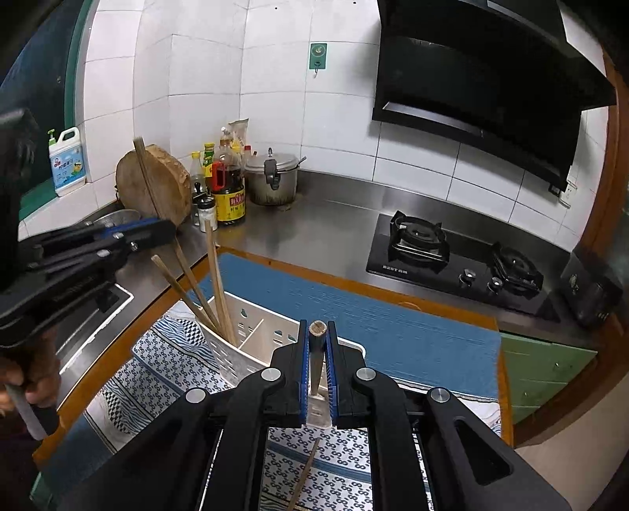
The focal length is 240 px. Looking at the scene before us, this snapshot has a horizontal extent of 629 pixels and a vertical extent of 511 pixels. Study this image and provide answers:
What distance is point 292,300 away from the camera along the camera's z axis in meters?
0.49

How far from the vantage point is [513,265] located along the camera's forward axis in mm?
654

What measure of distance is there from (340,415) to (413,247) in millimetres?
746

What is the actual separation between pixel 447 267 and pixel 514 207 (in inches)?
20.55

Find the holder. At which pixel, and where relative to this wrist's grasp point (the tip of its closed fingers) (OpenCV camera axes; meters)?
[252,334], offset (-0.076, 0.045, 0.151)

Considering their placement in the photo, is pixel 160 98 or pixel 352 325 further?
pixel 160 98

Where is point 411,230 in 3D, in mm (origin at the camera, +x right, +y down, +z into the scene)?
(327, -123, 757)

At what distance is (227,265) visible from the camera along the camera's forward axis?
0.56 m

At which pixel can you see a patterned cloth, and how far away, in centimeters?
(173, 366), 33.8 centimeters

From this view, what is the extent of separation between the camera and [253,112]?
3.039ft

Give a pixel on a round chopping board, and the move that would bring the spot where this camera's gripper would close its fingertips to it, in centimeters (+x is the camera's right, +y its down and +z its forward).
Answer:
[157,185], offset (-47.3, -28.5, 46.4)

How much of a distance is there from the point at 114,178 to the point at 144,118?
10.46 inches

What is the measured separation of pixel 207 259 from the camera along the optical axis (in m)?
0.61

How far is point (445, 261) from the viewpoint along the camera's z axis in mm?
698

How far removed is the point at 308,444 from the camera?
267 mm

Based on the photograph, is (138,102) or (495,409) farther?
(138,102)

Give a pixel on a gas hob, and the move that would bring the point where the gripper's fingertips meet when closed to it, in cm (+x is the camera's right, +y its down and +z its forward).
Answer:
(456, 260), offset (49.3, -6.2, 60.5)

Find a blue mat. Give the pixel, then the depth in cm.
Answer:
(354, 315), 46.3 cm

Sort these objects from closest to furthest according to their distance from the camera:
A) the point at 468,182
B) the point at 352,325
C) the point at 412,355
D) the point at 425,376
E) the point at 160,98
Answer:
the point at 425,376
the point at 412,355
the point at 352,325
the point at 160,98
the point at 468,182

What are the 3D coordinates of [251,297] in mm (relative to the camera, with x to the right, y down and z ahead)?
(-130, 63, 487)

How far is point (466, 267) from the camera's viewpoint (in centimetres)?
69.8

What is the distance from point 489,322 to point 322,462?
515mm

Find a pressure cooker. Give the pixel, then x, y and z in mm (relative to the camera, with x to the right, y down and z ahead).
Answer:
(273, 177), at (-128, -288, 732)
